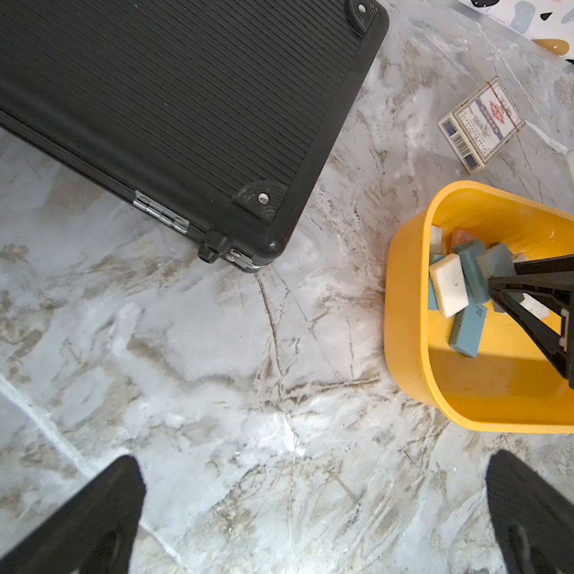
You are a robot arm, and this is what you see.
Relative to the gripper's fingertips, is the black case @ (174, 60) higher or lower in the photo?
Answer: The black case @ (174, 60) is higher in the photo.
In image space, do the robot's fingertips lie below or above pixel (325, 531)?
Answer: The robot's fingertips appear above pixel (325, 531) in the picture.
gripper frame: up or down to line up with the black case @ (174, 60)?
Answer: For pointing at the black case @ (174, 60), the required vertical shift in the gripper frame is up.
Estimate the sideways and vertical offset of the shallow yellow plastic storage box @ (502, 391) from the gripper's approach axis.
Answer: Shift 0.169 m to the right and 0.150 m down.
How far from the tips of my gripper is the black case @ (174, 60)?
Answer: approx 0.202 m
